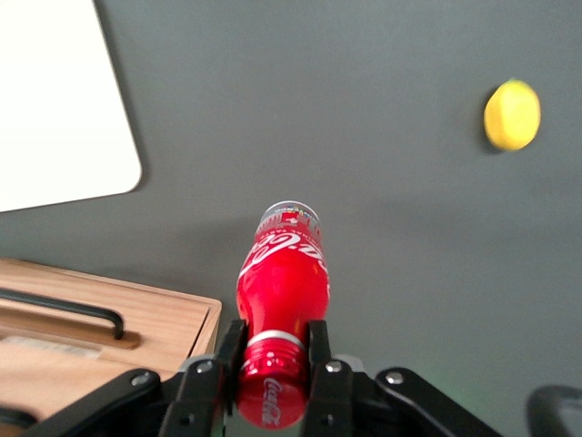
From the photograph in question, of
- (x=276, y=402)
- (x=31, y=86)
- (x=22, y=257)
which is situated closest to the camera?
(x=276, y=402)

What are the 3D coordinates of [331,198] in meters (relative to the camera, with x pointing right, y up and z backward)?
(0.051, 0.028, -0.490)

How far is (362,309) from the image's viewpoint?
543 mm

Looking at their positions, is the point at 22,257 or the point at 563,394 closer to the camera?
the point at 22,257

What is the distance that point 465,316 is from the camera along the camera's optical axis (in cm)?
55.0

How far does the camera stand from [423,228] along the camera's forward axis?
505 mm

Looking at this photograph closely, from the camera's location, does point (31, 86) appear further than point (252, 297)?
Yes

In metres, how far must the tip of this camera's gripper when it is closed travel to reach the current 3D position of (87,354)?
0.280

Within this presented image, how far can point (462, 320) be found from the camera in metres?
0.552

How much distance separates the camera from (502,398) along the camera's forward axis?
0.598 meters

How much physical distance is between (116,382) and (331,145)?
1.339 feet

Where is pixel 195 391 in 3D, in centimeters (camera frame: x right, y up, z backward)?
(-2.8, -4.9, -9.8)

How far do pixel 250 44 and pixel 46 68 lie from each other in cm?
25.5

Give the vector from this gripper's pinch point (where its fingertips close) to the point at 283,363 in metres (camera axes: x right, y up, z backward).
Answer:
(0.006, 0.003, 0.034)

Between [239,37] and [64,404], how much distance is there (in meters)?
0.422

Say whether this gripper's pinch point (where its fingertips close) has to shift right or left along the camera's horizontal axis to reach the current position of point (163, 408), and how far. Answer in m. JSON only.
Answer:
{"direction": "left", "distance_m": 0.022}

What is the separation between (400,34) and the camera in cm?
43.1

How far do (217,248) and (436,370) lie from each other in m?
0.413

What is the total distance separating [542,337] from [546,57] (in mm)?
424

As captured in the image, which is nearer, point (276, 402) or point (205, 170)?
point (276, 402)

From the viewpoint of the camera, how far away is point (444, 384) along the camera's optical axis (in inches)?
23.19

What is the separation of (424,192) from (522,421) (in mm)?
472

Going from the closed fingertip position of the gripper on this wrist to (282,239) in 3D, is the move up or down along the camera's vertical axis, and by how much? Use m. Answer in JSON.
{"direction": "up", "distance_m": 0.042}

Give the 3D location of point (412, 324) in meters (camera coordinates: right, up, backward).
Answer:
(0.185, -0.167, -0.552)

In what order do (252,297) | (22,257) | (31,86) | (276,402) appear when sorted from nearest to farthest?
1. (276,402)
2. (252,297)
3. (31,86)
4. (22,257)

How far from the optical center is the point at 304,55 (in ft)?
1.432

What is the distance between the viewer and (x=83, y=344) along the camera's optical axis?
34.8 centimetres
